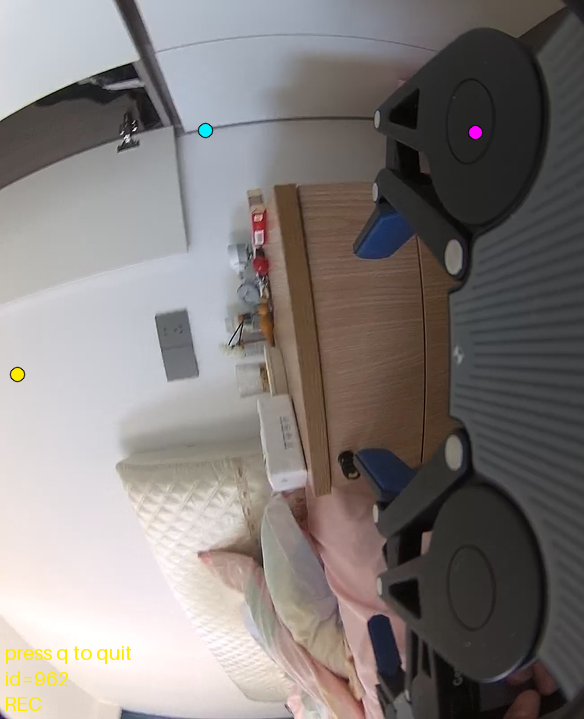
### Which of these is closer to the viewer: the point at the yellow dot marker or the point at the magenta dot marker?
The point at the magenta dot marker.

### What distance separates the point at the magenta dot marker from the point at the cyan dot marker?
Around 0.884 meters.

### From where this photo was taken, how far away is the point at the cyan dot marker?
Around 0.710 meters.

